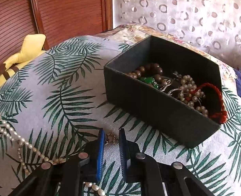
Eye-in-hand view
In terms of depth, which comes first from the camera: the surface at (67, 4) or the black box at (161, 111)?
the black box at (161, 111)
the camera and the leaf-print bed cover at (64, 95) less than 86 millimeters apart?
no
I want to know how far the surface at (30, 13) is from the camera. In millimeters, please. No need to be exact.
468 millimeters
What's the depth to the surface at (36, 81)? In millimeters, please. No need to be exact.
194 millimeters
Length of the straight line joining the black box at (161, 111) and the surface at (118, 93)? In millimeters, please. No need to be exact.
50 millimeters
Can you tell how far the surface at (209, 141) is from the camera? In millimeters, please. No need to be exact.
122 millimeters
How far off is the surface at (154, 21) from whoever took this picture? In millimeters, please. No need to be exact.
1626 millimeters
Let me check the distance from the surface at (36, 81) to the leaf-print bed cover at (64, 95). In millimeters, please. No need to be exact.
89 millimeters
